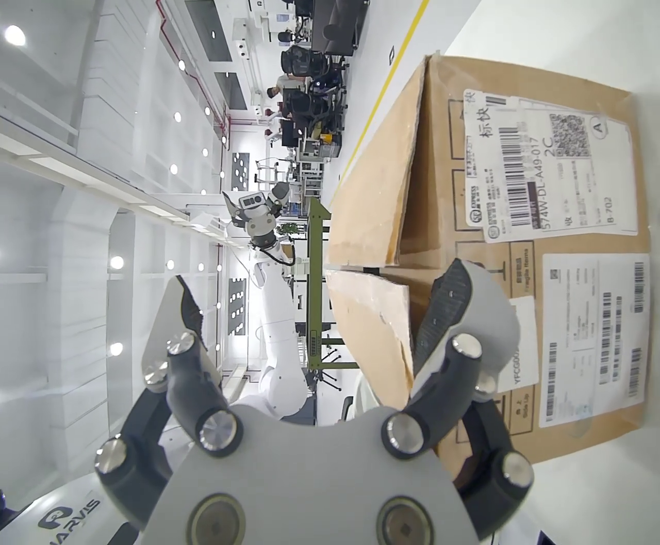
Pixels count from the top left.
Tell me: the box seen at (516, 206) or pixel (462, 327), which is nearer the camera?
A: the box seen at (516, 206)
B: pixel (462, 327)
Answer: B
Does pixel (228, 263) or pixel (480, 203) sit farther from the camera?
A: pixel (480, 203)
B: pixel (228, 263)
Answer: B
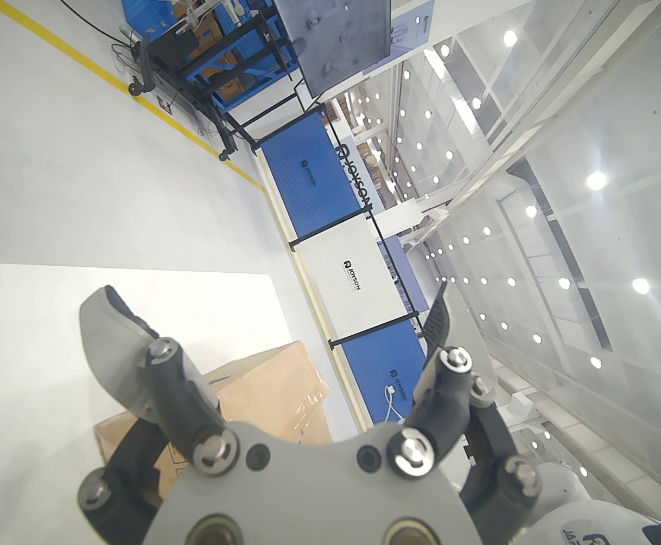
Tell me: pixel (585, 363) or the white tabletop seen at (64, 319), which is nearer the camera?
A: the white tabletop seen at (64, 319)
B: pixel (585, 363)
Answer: A
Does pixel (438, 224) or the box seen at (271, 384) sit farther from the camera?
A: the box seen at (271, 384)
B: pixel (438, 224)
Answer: B
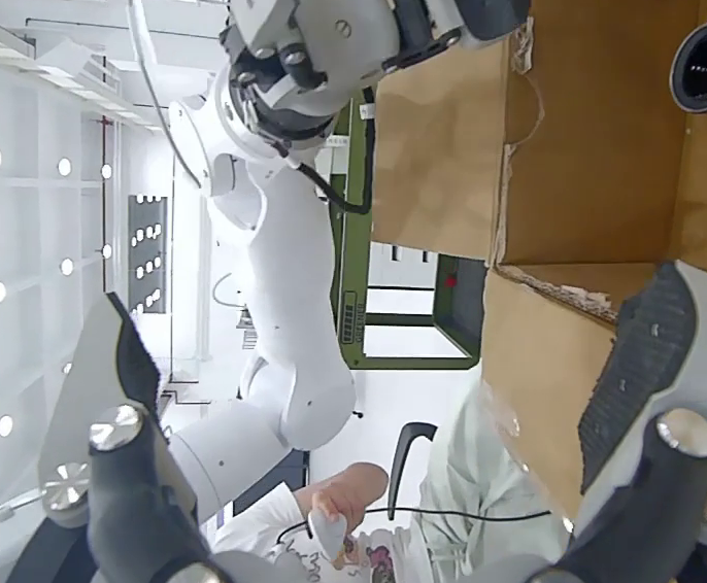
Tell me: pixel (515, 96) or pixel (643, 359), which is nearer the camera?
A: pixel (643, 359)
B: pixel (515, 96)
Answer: A
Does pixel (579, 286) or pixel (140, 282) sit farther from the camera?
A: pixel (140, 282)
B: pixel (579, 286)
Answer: A
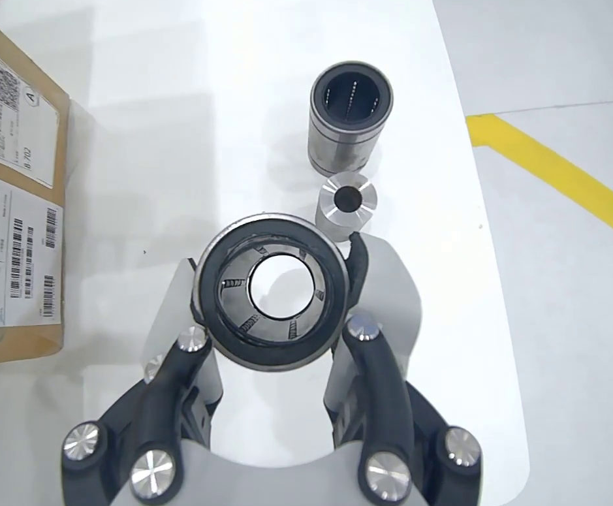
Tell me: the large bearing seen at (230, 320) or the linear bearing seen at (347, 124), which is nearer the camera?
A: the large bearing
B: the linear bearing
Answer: A
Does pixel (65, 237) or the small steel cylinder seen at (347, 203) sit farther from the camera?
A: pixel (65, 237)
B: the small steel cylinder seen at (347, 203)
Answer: A
